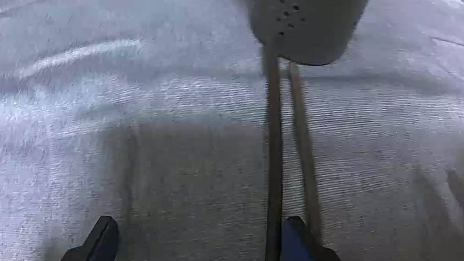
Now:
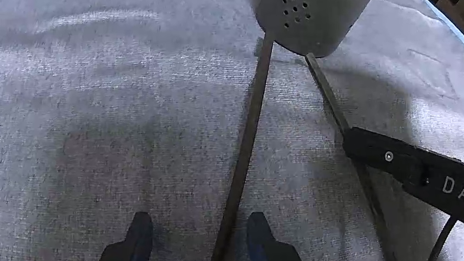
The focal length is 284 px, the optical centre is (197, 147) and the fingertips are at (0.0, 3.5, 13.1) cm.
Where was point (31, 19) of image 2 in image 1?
[18, 63]
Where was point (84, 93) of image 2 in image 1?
[66, 140]
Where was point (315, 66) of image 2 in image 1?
[320, 75]
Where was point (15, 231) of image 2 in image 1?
out of view
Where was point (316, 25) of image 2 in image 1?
[313, 28]
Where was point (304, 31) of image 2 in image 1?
[301, 37]
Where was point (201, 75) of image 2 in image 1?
[185, 107]
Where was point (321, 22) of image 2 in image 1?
[319, 24]
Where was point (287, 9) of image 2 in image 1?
[278, 15]
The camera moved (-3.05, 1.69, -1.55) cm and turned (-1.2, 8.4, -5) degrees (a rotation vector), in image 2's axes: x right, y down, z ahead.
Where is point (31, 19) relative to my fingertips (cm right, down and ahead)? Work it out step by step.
In image 1: (18, 63)
Lens distortion: significant, but it mostly cancels in the depth
Without the rotation = (18, 63) rotated by (1.2, -8.4, 5) degrees = (-39, 27)
Shift in x = -39 − 31 = -70 px
Pixels from centre = -39 − 197 = -236 px
Depth = (focal length × move right − pixels from centre × move ahead) ÷ shift = (284 × (-3.05) − (-236) × (-1.55)) ÷ (-70) = (-866.2 − 365.8) ÷ (-70) = -1232 ÷ (-70) = 17.6 cm
Right of the camera ≈ -12.9 cm
Down from the camera ≈ -10.0 cm
From the fingertips = (right, down, depth) − fingertips = (-12.9, -10.0, 17.6) − (0.0, 3.5, 13.1) = (-12.9, -13.5, 4.5) cm
Between the fingers? no
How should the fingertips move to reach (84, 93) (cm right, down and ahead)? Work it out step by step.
In image 1: (66, 140)
Lens distortion: significant, but it mostly cancels in the depth
Without the rotation = (66, 140) rotated by (1.2, -8.4, 5) degrees = (13, 119)
Shift in x = 13 − 84 = -71 px
Pixels from centre = 13 − 197 = -184 px
Depth = (focal length × move right − pixels from centre × move ahead) ÷ shift = (284 × (-3.05) − (-184) × (-1.55)) ÷ (-71) = (-866.2 − 285.2) ÷ (-71) = -1151.4 ÷ (-71) = 16.2 cm
Right of the camera ≈ -6.9 cm
Down from the camera ≈ -3.3 cm
From the fingertips = (right, down, depth) − fingertips = (-6.9, -3.3, 16.2) − (0.0, 3.5, 13.1) = (-6.9, -6.8, 3.1) cm
Between the fingers? no
